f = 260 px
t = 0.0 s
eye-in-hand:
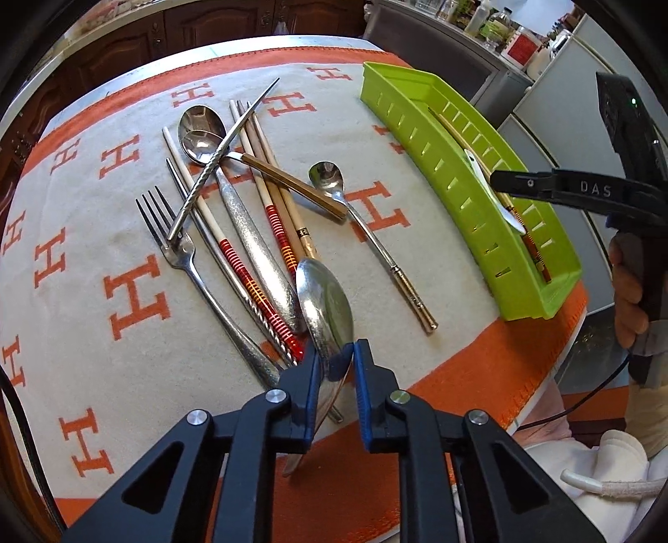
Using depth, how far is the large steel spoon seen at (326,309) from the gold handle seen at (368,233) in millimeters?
roughly 72 mm
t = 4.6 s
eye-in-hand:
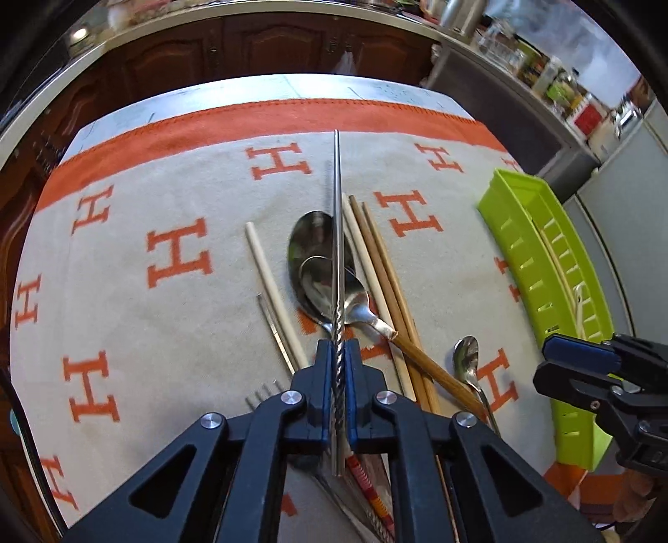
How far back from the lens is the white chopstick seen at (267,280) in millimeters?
roughly 147 mm
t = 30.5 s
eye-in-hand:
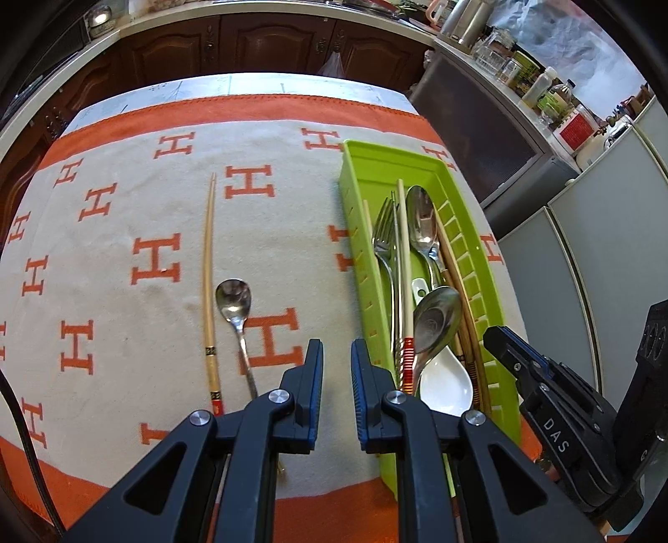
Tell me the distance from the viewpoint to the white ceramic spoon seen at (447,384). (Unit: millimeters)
roughly 178 mm
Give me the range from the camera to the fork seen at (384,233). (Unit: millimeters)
roughly 212 mm
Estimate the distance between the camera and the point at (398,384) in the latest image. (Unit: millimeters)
roughly 161 mm
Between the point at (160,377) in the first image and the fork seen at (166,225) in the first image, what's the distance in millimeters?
roughly 98 mm
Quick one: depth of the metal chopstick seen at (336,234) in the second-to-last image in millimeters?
roughly 147 mm
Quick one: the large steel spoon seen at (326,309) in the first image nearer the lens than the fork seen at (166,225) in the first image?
yes
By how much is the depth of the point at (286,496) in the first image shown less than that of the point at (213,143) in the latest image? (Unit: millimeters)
125 mm
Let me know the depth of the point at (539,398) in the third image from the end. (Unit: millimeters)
roughly 159 mm
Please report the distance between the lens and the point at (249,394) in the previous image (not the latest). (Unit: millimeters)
roughly 122 mm
